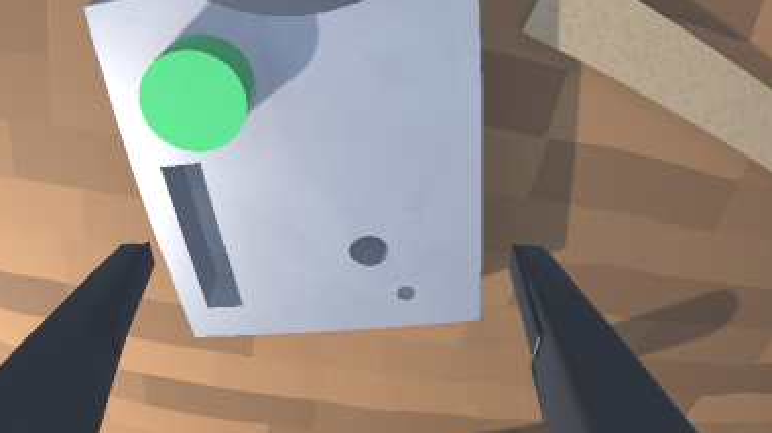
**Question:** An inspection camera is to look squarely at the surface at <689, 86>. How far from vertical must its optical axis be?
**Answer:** Approx. 0 degrees.

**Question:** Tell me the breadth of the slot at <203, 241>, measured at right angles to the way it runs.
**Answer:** Approx. 0.7 inches.

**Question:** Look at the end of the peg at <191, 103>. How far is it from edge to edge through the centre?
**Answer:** Approx. 1.5 inches.

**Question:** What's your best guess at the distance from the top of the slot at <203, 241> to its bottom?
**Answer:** Approx. 0.9 inches.

